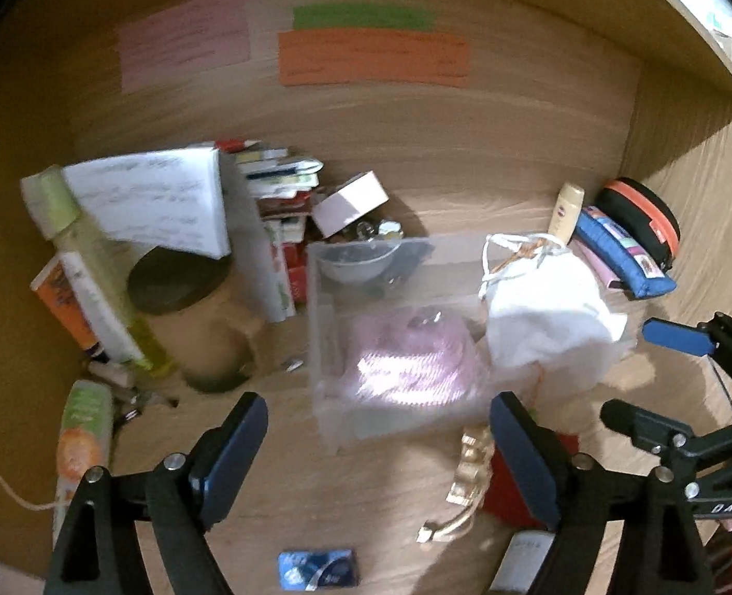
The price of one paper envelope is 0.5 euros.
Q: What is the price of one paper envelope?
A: 0.5 euros.
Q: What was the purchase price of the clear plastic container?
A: Cannot be determined from the photo.
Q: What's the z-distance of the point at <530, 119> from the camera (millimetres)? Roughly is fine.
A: 326 mm
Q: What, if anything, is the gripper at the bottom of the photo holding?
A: Nothing.
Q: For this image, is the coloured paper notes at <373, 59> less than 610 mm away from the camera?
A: Yes
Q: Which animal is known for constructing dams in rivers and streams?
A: The beaver is known for constructing dams.
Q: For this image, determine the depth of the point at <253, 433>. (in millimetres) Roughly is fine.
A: 92 mm
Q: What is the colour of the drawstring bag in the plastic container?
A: The drawstring bag is white.
